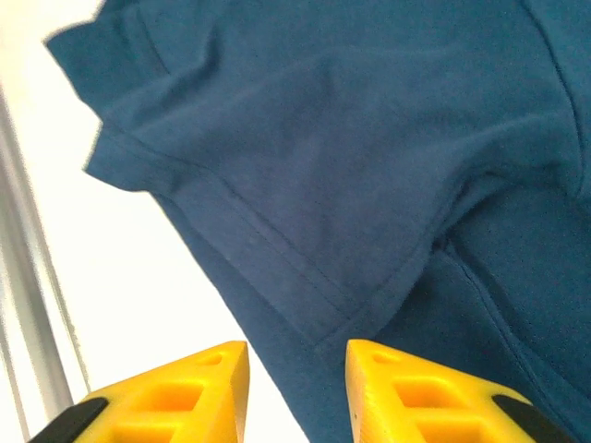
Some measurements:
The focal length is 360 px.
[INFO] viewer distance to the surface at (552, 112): 120 mm
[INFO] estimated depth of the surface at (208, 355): 81 mm
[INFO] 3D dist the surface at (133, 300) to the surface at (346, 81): 145 mm
